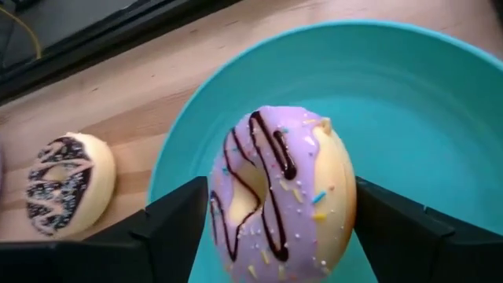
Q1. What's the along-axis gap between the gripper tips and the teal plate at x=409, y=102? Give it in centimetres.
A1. 2.9 cm.

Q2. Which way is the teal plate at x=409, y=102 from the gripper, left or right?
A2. Right, as far as I can tell.

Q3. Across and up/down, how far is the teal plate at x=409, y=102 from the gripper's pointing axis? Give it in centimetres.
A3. Go 6.5 cm right and 3.0 cm up.

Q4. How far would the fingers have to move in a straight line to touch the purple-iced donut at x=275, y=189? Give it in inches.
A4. Roughly 1.0 in.

